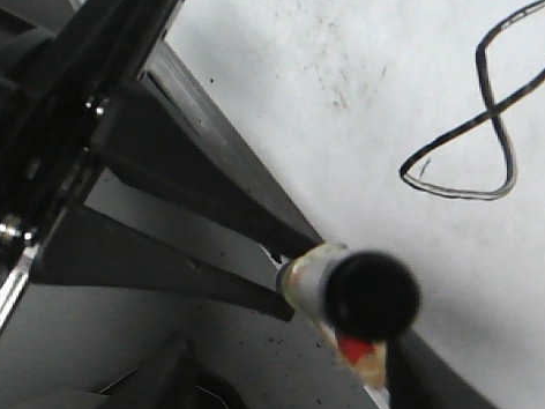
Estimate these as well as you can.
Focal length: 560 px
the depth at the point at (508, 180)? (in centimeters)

19.8 cm

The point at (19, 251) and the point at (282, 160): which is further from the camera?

the point at (282, 160)

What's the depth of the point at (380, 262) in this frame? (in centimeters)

10.1 cm

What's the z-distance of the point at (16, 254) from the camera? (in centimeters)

15.9 cm

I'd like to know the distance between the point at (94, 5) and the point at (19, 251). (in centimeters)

7.1 cm

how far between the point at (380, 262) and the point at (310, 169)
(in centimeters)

16.0 cm

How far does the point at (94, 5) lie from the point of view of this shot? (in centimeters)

15.8 cm

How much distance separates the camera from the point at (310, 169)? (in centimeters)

25.9 cm

